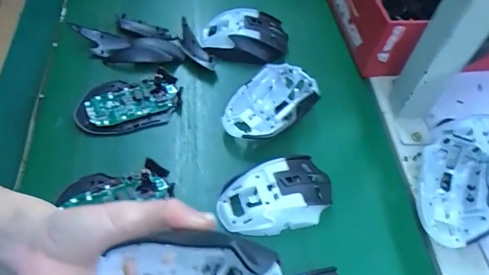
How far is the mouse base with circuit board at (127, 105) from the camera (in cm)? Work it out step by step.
Edge pixels: (73, 118), (181, 89)
Real span ≈ 12.9 cm
Span in pixels = √((181 − 73)² + (118 − 89)²) = 112 px
Focal length ≈ 390 px
Depth = focal length × real span ÷ span in pixels = 390 × 12.9 ÷ 112 = 44.9 cm
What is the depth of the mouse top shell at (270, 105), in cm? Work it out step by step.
Edge pixels: (232, 136), (305, 72)
Real span ≈ 11.1 cm
Span in pixels = √((305 − 232)² + (136 − 72)²) = 97 px
Depth = focal length × real span ÷ span in pixels = 390 × 11.1 ÷ 97 = 44.6 cm
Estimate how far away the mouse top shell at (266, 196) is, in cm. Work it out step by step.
Edge pixels: (216, 212), (331, 182)
Real span ≈ 11.4 cm
Span in pixels = √((331 − 216)² + (212 − 182)²) = 119 px
Depth = focal length × real span ÷ span in pixels = 390 × 11.4 ÷ 119 = 37.4 cm
